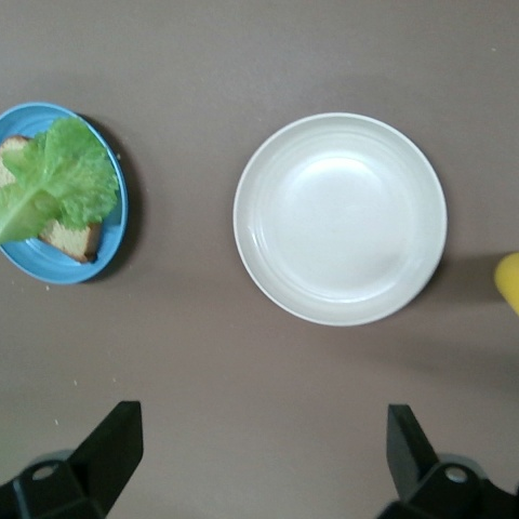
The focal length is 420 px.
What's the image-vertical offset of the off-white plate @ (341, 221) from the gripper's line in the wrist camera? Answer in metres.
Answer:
up: 0.070
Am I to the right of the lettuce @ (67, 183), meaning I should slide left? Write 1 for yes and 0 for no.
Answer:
1
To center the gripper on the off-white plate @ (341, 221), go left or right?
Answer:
right
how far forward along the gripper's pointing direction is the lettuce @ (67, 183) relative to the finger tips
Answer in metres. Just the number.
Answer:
0.285
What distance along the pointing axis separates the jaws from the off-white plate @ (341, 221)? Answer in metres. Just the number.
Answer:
0.251
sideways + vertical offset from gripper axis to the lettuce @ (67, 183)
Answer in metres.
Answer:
left: 0.225 and up: 0.109
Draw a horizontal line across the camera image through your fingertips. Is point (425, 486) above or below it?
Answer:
below
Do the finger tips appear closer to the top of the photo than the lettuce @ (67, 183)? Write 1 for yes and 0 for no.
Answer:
0
